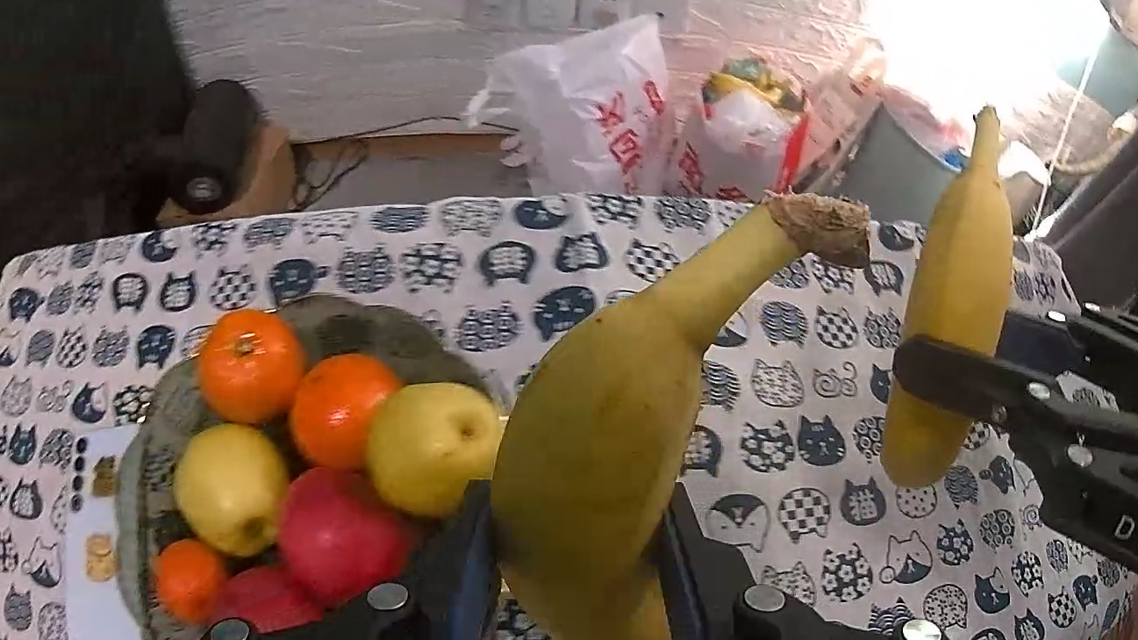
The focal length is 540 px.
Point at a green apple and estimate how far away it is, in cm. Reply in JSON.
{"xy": [435, 435], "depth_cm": 21.0}
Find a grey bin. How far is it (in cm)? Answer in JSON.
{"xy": [893, 174], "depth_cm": 75.0}
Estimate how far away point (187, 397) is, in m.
0.280
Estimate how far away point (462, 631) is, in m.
0.077
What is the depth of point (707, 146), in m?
0.707
